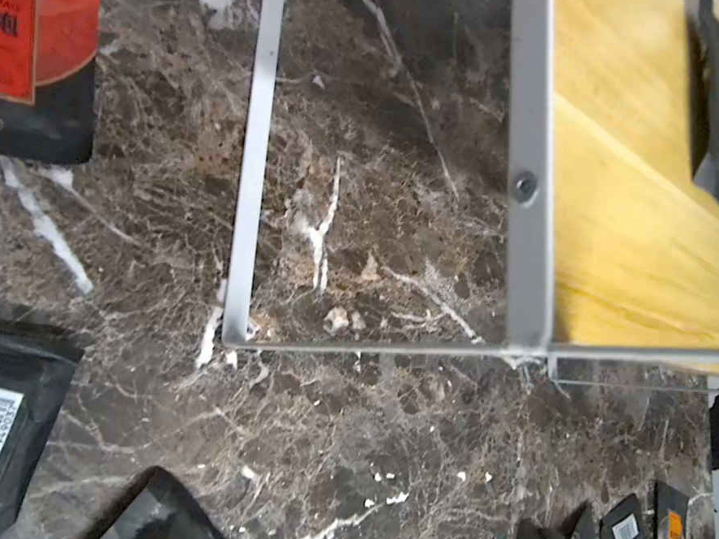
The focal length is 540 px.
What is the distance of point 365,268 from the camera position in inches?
12.13

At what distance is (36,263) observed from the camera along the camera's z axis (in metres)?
0.201

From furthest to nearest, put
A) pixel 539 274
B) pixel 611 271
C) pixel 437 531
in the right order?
pixel 437 531
pixel 611 271
pixel 539 274

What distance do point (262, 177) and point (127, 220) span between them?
6.7 centimetres

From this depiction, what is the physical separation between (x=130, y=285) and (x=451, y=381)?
20.8 cm

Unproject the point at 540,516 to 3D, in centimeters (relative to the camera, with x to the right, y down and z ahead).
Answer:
(13.3, 16.9, 40.6)

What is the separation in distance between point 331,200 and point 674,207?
0.548ft

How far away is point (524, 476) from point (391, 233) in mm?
201

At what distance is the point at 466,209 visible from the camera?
377mm

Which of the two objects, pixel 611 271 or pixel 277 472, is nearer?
pixel 611 271

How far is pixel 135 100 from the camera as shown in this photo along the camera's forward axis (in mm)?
229

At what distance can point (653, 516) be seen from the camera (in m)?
0.536

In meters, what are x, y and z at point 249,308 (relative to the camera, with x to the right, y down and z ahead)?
(-0.051, 0.016, 0.255)

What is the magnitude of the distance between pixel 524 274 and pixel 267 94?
0.185m

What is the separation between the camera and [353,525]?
0.289 m

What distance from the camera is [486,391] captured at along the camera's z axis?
375mm

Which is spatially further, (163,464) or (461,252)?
(461,252)

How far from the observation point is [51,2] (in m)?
0.205

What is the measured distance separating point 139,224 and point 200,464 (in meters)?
0.097

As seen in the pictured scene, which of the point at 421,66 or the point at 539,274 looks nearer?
the point at 539,274

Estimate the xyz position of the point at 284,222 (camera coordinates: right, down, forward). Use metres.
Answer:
(-0.038, -0.023, 0.274)

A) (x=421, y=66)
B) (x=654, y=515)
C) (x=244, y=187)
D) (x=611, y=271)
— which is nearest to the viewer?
(x=611, y=271)

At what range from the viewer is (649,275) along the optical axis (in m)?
0.167
